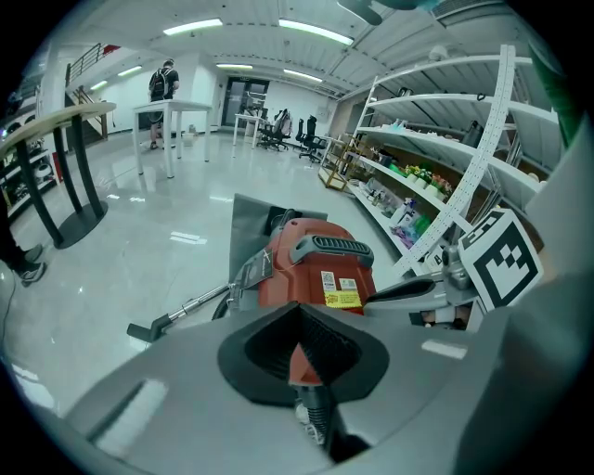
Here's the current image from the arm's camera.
Operator: Checking: how far is the surface at (185, 303) from my camera right now (centimeters)?
Robot: 43.1 cm.
Operator: How far back from the lens is the surface at (293, 152) (centimeters)?
Robot: 408.6 cm.
Operator: quick q: the vacuum at (316, 269) farther from cam than the surface at (249, 251)?
Robot: No.
